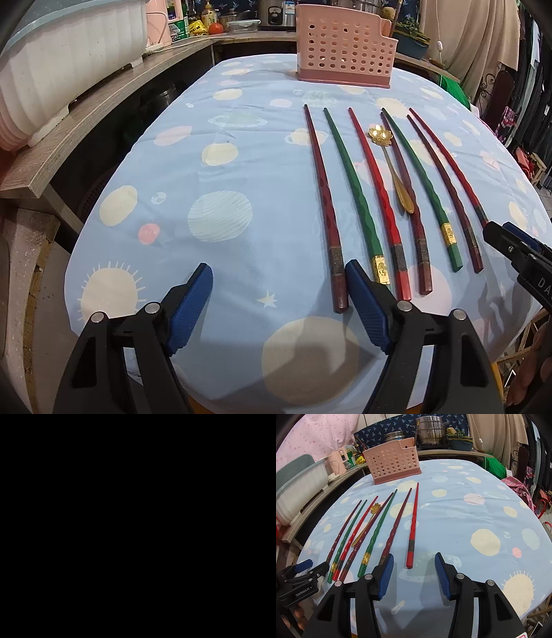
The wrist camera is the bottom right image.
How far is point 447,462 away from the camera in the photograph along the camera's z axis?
1.438 ft

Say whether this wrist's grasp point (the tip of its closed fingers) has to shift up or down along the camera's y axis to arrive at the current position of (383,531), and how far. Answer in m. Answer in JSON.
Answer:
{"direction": "up", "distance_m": 0.033}

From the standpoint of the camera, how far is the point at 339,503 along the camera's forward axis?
34.0 centimetres

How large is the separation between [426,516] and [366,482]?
409 millimetres

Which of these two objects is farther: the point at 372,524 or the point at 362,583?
the point at 372,524

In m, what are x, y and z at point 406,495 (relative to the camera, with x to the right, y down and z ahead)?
(-0.020, -0.082, 0.249)

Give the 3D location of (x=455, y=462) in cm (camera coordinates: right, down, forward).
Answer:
(21.1, -34.8, 43.8)

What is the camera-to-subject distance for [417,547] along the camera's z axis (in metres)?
0.145

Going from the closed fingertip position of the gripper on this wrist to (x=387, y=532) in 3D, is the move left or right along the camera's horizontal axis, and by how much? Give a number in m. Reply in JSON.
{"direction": "left", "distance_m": 0.047}

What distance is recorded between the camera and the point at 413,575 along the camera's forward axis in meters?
0.119

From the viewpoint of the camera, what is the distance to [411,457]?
306 millimetres

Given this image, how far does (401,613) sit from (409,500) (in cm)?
21.0

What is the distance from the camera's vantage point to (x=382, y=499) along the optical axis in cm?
26.2

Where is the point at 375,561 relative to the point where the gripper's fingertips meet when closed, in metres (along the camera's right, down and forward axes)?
(-0.056, 0.008, 0.011)

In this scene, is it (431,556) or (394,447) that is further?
(394,447)

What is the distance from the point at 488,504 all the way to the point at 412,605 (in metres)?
0.214

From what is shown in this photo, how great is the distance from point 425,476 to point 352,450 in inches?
52.11

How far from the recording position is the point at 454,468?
35.2 cm

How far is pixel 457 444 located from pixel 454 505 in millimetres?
847

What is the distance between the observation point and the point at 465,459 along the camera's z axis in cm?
70.3

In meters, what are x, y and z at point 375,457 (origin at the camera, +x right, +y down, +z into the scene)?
(-0.134, -0.252, 0.291)

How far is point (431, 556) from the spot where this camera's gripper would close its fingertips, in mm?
21

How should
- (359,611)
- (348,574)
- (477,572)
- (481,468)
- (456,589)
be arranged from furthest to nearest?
(481,468), (348,574), (477,572), (456,589), (359,611)

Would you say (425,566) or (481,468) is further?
(481,468)

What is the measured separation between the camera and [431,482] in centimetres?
27.6

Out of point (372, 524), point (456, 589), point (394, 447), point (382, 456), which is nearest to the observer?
point (456, 589)

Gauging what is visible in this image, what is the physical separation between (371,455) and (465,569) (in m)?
0.411
